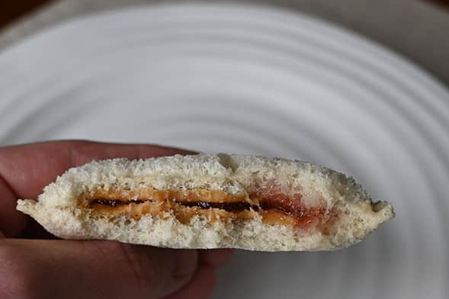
Query: Looking at this photo, would you say the spot at pixel [347, 104] is nearer to the camera than the white bread? Format: JSON
Result: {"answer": false}
Query: Identify the one closer to the camera: the spot at pixel [152, 267] or the spot at pixel [320, 287]. Format: JSON
Result: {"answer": "spot at pixel [152, 267]"}
Query: depth of the spot at pixel [354, 281]
(Unit: centimeters) A rough figure will do. Format: JSON
Result: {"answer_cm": 25}
Query: need distance the white bread located at [212, 220] to the spot at pixel [354, 281]
(Unit: centimeters) A rough figure will do. Format: JSON
Result: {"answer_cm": 7}
